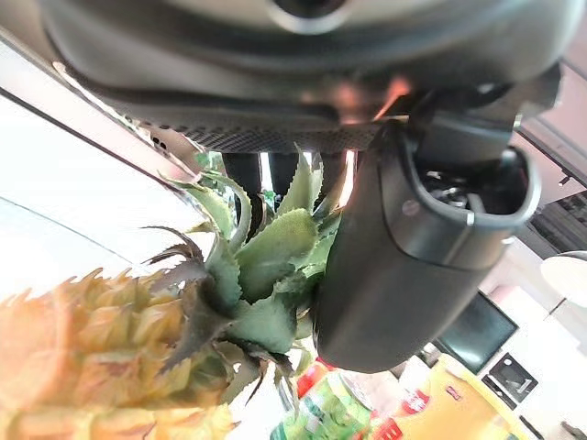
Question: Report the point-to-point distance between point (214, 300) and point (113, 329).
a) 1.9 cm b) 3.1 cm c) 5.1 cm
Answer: b

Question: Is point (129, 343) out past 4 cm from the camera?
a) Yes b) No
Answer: a

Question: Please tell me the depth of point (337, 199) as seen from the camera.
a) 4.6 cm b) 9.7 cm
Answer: b

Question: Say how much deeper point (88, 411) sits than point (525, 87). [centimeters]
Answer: 2.3 cm

